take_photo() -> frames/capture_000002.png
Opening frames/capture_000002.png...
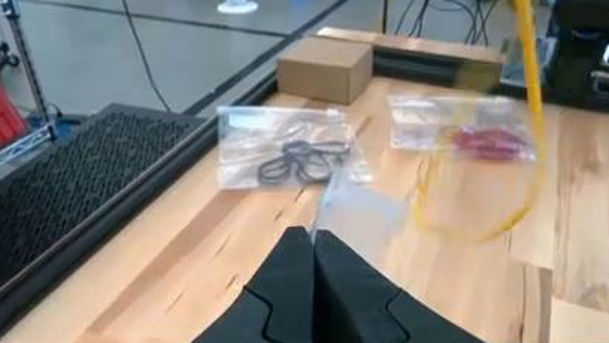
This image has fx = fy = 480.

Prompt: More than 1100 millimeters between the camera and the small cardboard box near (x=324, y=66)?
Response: No.

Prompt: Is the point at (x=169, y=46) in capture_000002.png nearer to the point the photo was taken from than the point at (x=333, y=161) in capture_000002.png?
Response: No.

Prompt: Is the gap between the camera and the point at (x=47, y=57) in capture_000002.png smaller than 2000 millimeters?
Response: No.

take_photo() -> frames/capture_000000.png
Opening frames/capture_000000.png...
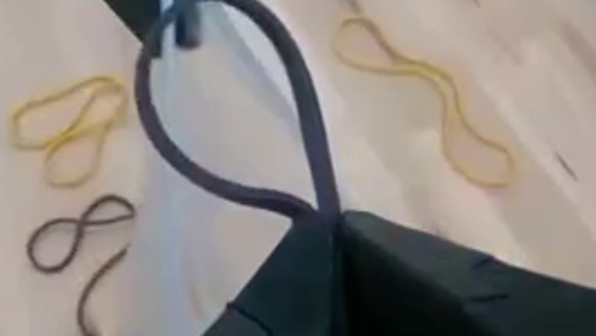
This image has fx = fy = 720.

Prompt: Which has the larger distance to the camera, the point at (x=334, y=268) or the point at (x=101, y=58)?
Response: The point at (x=101, y=58).

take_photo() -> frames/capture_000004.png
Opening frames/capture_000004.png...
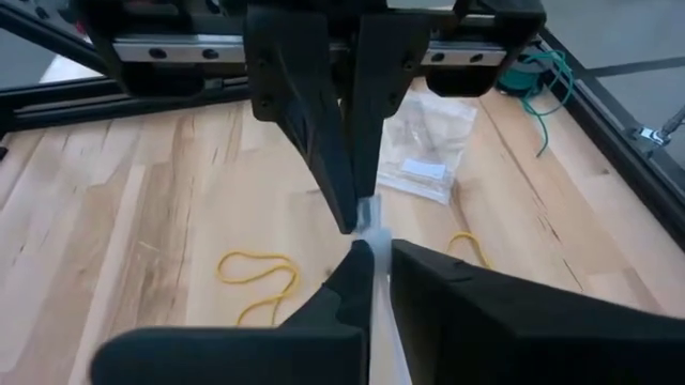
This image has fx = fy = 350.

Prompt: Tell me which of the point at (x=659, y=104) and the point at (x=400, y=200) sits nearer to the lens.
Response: The point at (x=400, y=200).

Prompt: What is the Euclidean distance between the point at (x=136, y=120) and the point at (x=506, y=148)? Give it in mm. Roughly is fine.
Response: 470 millimeters.

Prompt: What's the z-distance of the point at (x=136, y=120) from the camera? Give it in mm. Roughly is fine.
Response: 457 millimeters.

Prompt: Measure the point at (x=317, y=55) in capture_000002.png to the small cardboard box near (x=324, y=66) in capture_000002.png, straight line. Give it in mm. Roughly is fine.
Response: 33 millimeters.

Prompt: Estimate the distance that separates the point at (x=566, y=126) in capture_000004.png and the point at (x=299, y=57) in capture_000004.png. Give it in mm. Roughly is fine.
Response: 408 millimeters.

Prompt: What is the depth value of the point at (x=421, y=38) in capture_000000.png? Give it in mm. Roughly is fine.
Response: 470 millimeters.

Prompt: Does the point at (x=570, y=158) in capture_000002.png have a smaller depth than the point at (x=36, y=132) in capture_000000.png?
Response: No.

